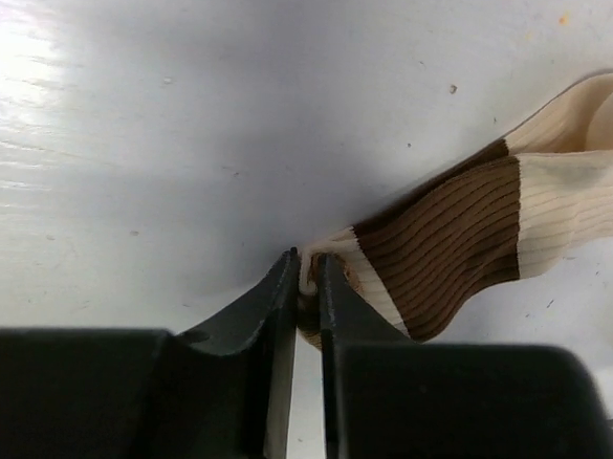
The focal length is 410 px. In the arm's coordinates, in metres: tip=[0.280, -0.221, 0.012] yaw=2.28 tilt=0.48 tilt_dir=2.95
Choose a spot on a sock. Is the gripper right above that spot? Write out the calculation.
Sock: pixel (573, 178)
Spot straight below the gripper: (308, 259)
Error right in the image ≈ 0.110 m
Error up in the image ≈ 0.019 m
Image right, in the arm's axes = (cos(yaw), sin(yaw)) = (cos(2.28), sin(2.28)) = (-0.651, 0.759)
Image up, in the arm's axes = (-sin(yaw), cos(yaw)) = (-0.759, -0.651)
Move = error right × image right + error up × image up = 0.110 × (-0.651, 0.759) + 0.019 × (-0.759, -0.651) = (-0.086, 0.071) m
Goal = tip + move = (0.280, -0.221) + (-0.086, 0.071) = (0.194, -0.150) m
Distance to move = √((-0.086)² + 0.071²) = 0.112 m
Lined up (within 0.02 m)? 0.112 ≥ 0.02, so no
